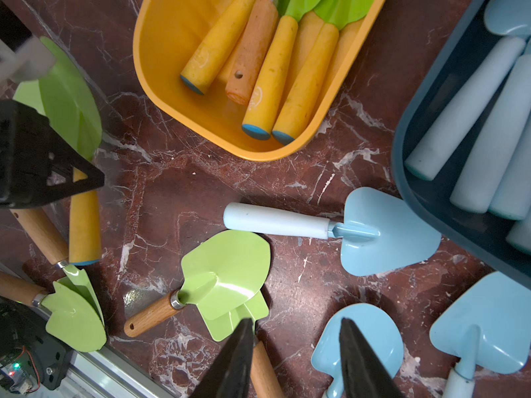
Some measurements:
In order to align with the wooden handle at (33,219), should the arm translate left or right?
=> Left.
What is the projected distance from the fingertips to the wooden handle at (33,219) along the approach direction? (in millimeters)
=> 165 mm.
How distant is the pale blue shovel at (484,329) from the gripper fingertips? (in millimeters)
=> 201 mm.
